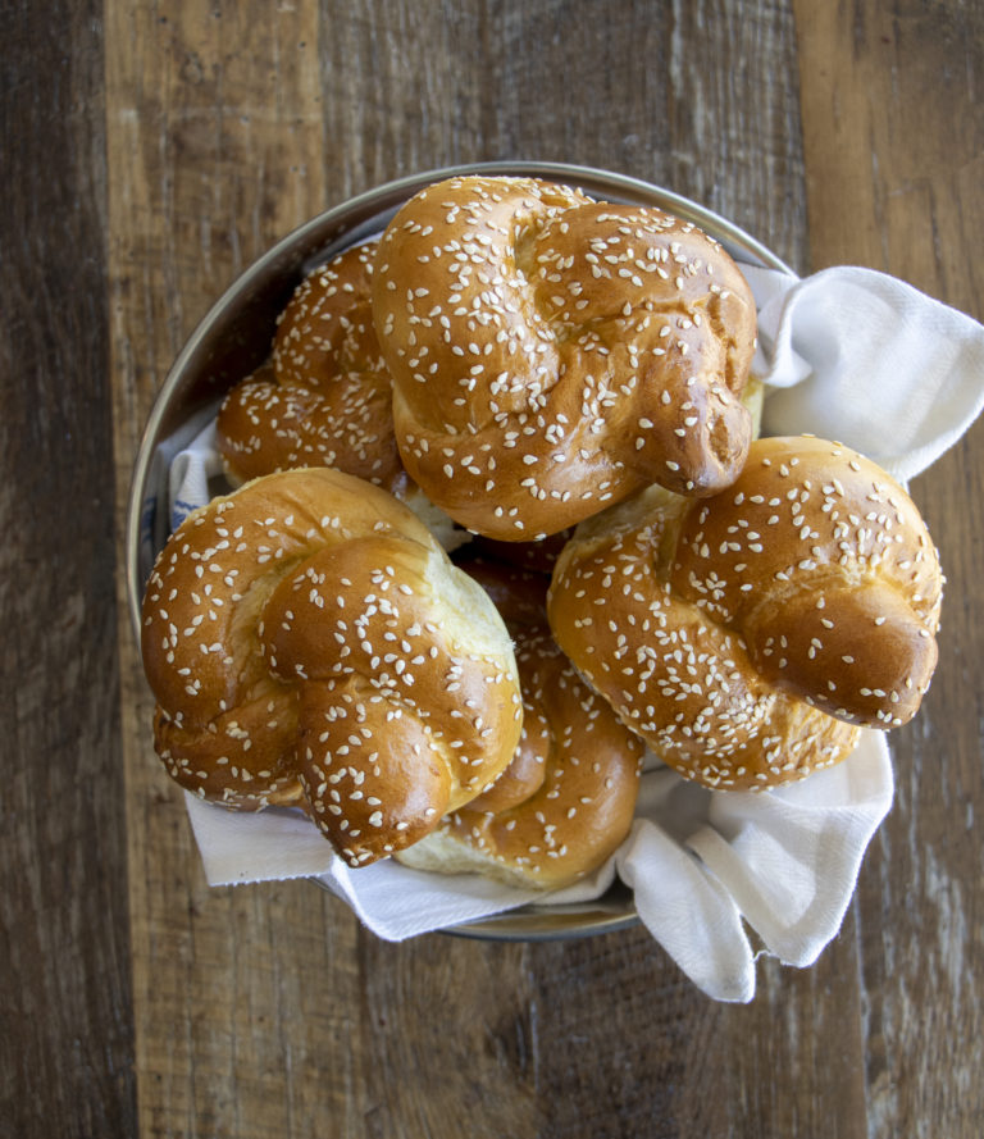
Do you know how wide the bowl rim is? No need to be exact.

0.22 metres

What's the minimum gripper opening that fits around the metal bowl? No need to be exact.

0.22 metres

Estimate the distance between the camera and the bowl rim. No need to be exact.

0.45 metres

